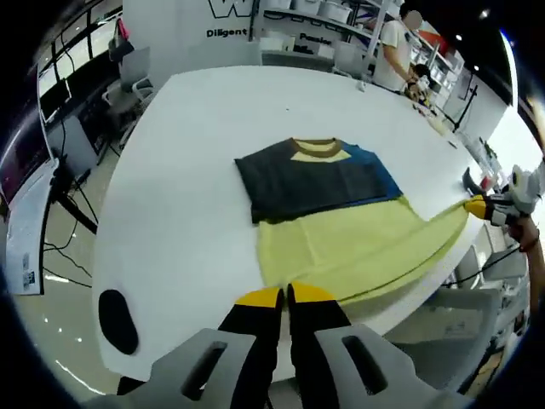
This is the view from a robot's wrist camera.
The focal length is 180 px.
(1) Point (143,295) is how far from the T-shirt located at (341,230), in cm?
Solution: My estimate is 33.3 cm.
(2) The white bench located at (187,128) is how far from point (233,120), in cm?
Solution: My estimate is 12.4 cm.
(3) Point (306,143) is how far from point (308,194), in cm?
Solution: My estimate is 14.9 cm.
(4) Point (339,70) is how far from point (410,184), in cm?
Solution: My estimate is 165.3 cm.
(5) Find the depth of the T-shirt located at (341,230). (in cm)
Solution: It's roughly 28.6 cm from the lens.
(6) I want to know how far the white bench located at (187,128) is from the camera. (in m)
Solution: It's roughly 0.397 m from the lens.
